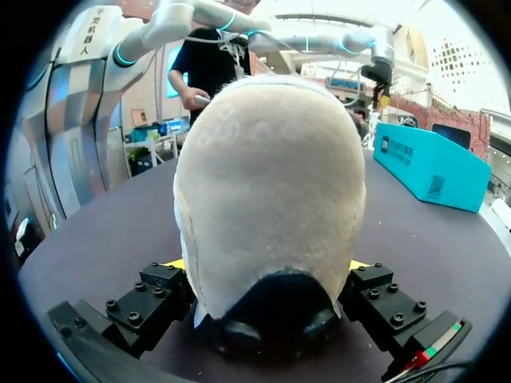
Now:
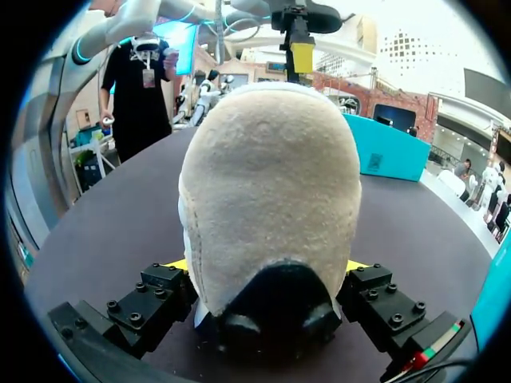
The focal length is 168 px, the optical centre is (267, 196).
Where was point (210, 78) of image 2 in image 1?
hidden
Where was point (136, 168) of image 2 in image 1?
[172, 169]
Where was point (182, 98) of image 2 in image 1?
hidden
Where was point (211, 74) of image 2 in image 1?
hidden
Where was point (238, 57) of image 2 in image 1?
[298, 72]
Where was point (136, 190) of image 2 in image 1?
[162, 190]
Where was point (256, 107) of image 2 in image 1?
moved
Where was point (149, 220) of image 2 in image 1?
[158, 223]
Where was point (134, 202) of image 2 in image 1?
[154, 202]
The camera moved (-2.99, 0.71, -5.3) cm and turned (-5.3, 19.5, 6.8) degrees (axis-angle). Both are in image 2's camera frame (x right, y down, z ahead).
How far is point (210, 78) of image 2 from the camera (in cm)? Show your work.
In image 1: hidden, so can't triangulate
Depth ~ 242.8 cm
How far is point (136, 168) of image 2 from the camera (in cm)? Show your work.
In image 1: (172, 169)
Lens distortion: too large to triangulate
Depth ~ 30.9 cm
